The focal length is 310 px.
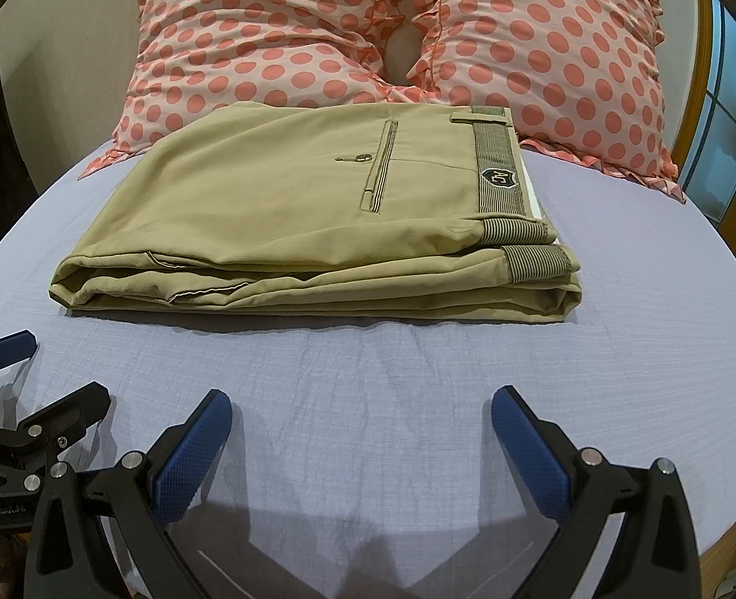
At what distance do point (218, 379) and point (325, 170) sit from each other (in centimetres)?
14.1

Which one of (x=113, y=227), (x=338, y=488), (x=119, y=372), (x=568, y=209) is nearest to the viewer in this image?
(x=338, y=488)

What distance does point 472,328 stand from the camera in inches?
5.40

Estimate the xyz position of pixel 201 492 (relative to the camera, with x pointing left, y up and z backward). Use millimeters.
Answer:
(62, -72, -88)

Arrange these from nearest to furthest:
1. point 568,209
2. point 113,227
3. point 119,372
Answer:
point 119,372 → point 113,227 → point 568,209

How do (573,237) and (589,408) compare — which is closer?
(589,408)

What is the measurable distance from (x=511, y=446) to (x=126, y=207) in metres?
0.271

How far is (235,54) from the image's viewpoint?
0.968ft

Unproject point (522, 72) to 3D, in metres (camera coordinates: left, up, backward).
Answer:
(-0.174, 0.254, -0.249)

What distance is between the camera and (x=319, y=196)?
0.165m

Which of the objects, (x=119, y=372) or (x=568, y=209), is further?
(x=568, y=209)

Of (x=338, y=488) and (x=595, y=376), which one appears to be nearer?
(x=338, y=488)

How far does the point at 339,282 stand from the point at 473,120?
0.202 m

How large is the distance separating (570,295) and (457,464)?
0.099m

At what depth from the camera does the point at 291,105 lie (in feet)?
1.027

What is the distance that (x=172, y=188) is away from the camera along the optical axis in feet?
0.620

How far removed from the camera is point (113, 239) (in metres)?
0.134

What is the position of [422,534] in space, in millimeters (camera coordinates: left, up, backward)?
(-19, -79, -82)

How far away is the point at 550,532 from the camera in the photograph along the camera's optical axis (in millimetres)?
77

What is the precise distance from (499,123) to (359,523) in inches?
11.11

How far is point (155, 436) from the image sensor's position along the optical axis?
0.326 ft

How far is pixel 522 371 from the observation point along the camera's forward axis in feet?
0.402

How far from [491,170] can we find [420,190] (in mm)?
64
